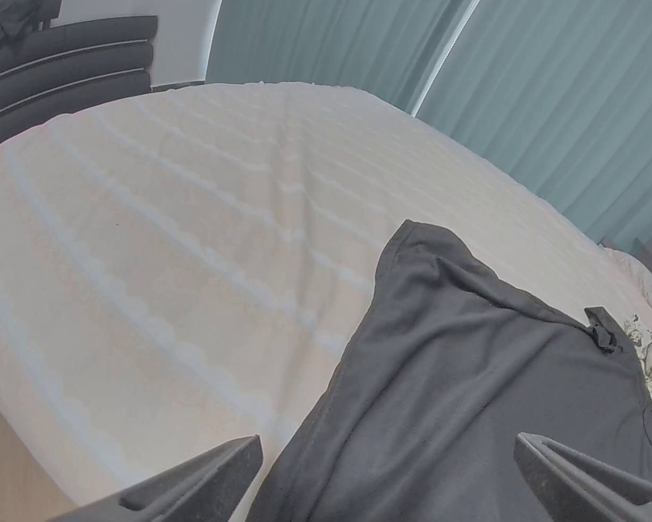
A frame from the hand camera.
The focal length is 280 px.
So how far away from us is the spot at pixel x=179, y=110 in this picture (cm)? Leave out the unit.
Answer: 45.5
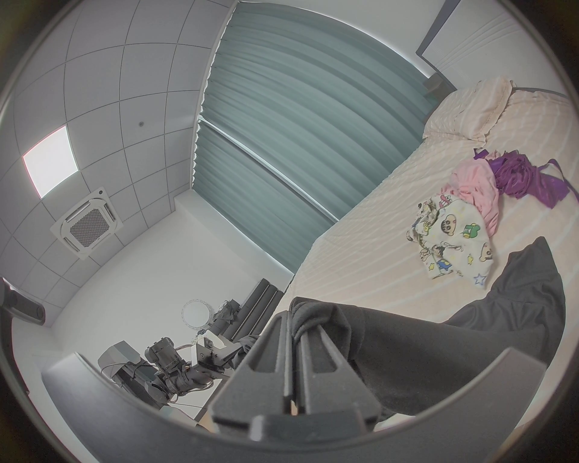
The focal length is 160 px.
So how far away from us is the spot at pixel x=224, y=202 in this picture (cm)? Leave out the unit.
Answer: 275.4
